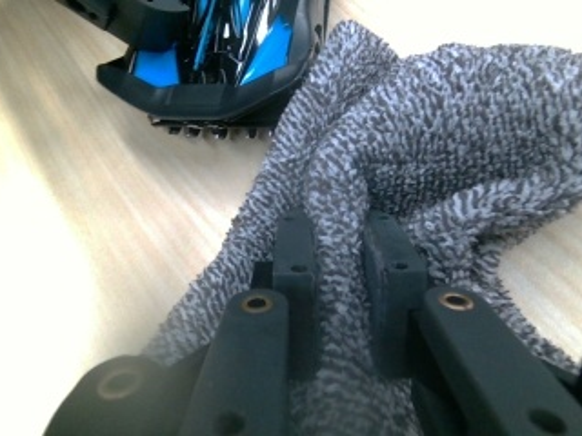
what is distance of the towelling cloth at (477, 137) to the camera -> 82 mm from the camera.
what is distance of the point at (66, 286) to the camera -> 137 mm from the camera.
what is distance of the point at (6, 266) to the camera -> 144 mm from the camera.
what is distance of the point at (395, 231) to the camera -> 78 mm from the camera.
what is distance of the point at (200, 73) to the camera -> 129 mm from the camera.
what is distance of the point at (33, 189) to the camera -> 155 mm from the camera.
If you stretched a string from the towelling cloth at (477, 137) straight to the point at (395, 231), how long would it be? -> I'd say 27 mm.
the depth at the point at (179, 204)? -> The camera is 143 mm from the point at (179, 204).
